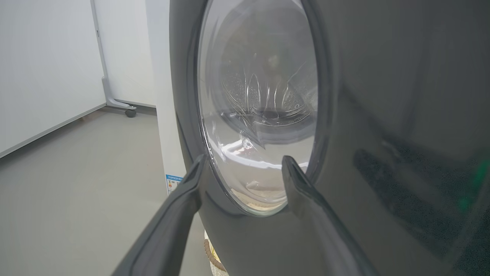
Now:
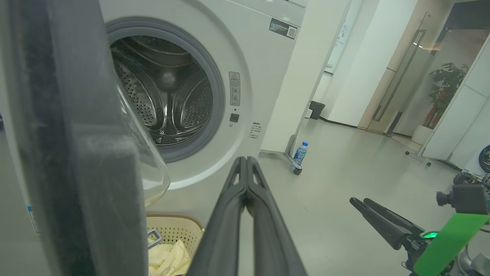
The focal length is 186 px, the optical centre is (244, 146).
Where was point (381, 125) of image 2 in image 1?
out of view
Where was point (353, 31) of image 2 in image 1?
out of view
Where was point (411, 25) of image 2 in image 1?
out of view
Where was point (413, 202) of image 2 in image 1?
out of view
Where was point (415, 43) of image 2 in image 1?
out of view
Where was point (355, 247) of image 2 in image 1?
out of view
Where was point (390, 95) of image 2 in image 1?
out of view
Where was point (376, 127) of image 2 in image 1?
out of view
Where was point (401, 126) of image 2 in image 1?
out of view
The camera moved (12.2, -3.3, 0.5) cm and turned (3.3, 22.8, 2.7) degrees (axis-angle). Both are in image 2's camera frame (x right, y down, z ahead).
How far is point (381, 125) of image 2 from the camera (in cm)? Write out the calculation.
In image 1: out of view, so can't triangulate
Depth ≈ 357.4 cm
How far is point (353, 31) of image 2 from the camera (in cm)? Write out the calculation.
In image 1: out of view, so can't triangulate
Depth ≈ 289.9 cm
